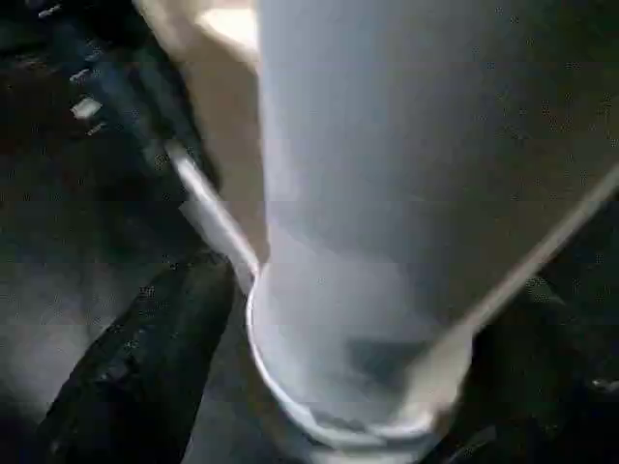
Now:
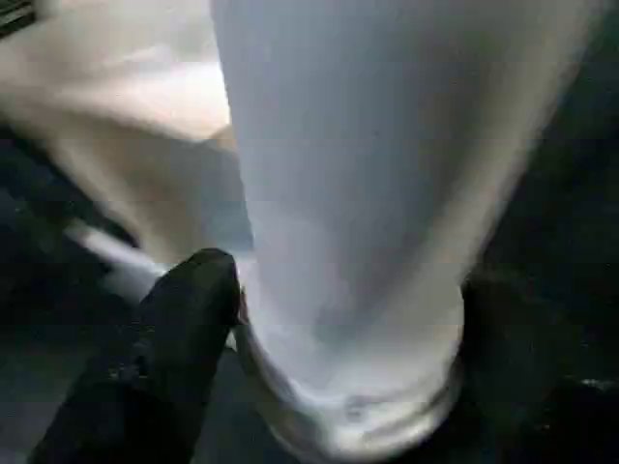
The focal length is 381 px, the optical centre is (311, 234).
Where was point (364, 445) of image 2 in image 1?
out of view
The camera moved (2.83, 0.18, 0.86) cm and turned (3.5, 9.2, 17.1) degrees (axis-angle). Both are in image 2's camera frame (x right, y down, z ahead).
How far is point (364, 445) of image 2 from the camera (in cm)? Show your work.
Same point in image 1: out of view, so can't triangulate
Estimated depth ~ 8.3 cm
